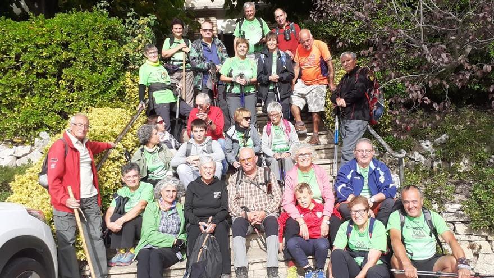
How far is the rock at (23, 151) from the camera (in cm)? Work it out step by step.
Endpoints: (14, 151), (31, 151)
Actual span ~ 30.6 cm
Span in pixels = 31 - 14 = 17 px
Focal length ~ 440 px
Depth = focal length * actual span / span in pixels = 440 * 30.6 / 17 = 792.0 cm
